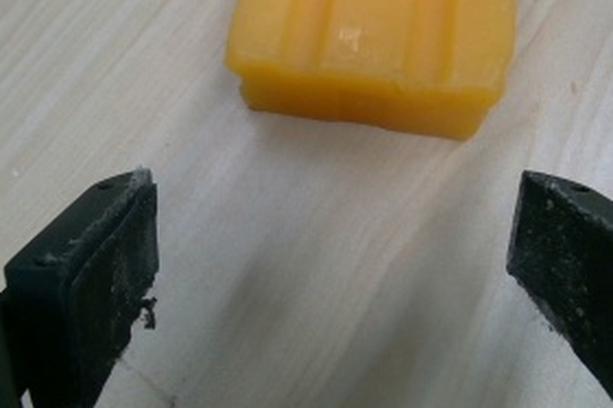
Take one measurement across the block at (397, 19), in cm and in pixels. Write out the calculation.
Physical size ≈ 7.1 cm
Opposite edges: (233, 13), (516, 24)
Size in pixels = √((516 - 233)² + (24 - 13)²) = 283 px
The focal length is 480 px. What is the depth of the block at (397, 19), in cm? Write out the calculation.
Depth = focal length × physical size / size in pixels = 480 × 7.1 / 283 = 12.0 cm
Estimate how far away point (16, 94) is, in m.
0.160
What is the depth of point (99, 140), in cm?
15.1
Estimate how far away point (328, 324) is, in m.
0.127
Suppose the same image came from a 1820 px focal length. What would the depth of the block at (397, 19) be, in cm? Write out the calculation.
Depth = focal length × physical size / size in pixels = 1820 × 7.1 / 283 = 45.7 cm
